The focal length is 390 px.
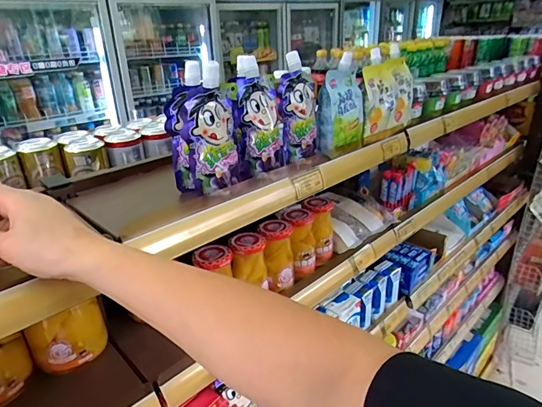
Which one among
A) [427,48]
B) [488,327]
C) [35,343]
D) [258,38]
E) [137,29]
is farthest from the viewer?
[258,38]

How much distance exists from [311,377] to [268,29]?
265.4cm

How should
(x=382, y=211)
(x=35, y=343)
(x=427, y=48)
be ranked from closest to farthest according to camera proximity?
1. (x=35, y=343)
2. (x=382, y=211)
3. (x=427, y=48)

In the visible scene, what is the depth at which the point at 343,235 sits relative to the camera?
2.584 ft

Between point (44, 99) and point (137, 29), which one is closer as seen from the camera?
point (44, 99)

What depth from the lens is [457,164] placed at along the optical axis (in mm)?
1063

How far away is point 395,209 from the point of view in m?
0.890

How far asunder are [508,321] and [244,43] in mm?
2135

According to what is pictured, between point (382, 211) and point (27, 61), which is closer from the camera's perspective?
point (382, 211)

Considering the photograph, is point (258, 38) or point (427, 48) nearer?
point (427, 48)

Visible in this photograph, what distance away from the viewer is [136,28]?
80.13 inches

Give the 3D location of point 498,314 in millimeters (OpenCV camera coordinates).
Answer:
(993, 483, 1697)

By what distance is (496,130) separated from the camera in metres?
1.174

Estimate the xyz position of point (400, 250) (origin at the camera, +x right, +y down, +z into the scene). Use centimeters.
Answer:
(32.6, 11.7, 97.7)

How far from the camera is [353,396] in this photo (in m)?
0.268

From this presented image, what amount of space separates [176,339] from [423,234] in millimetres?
864

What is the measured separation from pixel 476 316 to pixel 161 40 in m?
2.053

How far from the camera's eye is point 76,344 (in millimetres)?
535

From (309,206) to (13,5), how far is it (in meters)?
1.686

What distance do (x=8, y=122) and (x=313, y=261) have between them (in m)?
1.675

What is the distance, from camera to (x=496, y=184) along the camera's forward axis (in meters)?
1.484

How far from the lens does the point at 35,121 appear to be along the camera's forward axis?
1.829m

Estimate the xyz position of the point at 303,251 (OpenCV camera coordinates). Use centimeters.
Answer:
(5.8, 8.6, 69.0)
